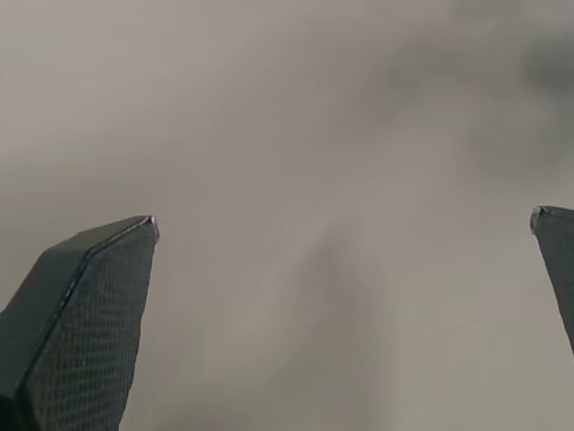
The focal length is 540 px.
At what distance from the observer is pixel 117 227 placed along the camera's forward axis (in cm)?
9.0

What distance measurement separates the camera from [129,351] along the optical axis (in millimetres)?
86

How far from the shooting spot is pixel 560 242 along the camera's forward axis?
92mm

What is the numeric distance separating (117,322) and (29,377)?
0.076 feet

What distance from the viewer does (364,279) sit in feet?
0.60

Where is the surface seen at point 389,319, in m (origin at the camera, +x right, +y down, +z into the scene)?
(0.033, 0.033, 0.171)

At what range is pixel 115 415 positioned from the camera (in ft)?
0.26

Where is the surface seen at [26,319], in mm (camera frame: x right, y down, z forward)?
(-30, 12, 64)

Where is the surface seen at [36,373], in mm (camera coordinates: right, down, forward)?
(-27, 17, 59)

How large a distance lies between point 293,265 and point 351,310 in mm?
24

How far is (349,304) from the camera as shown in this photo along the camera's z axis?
17.4 centimetres

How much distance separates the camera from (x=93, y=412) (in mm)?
71

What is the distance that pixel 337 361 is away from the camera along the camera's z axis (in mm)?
157

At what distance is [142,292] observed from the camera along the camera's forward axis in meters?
0.10
